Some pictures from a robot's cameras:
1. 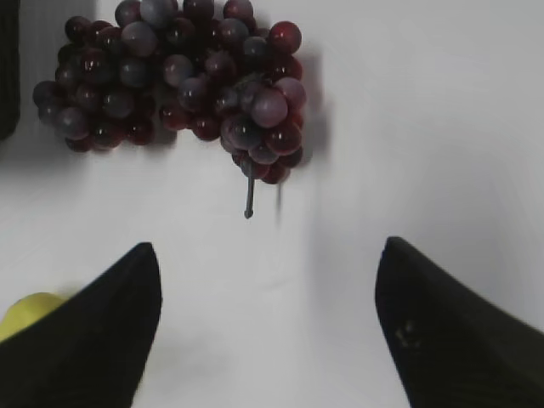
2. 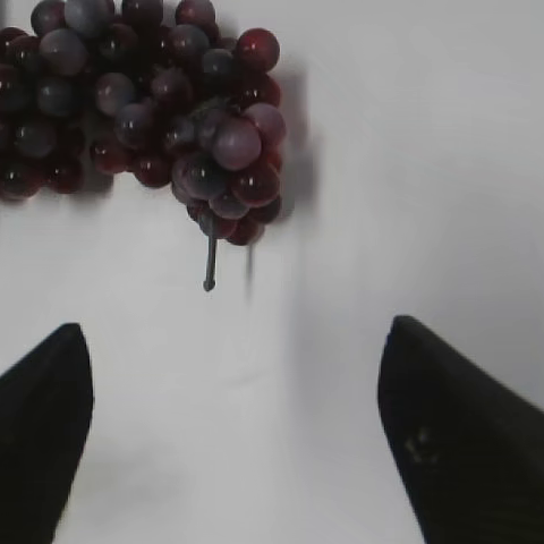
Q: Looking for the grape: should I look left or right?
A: Left
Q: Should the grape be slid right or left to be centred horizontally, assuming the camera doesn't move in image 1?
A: Right
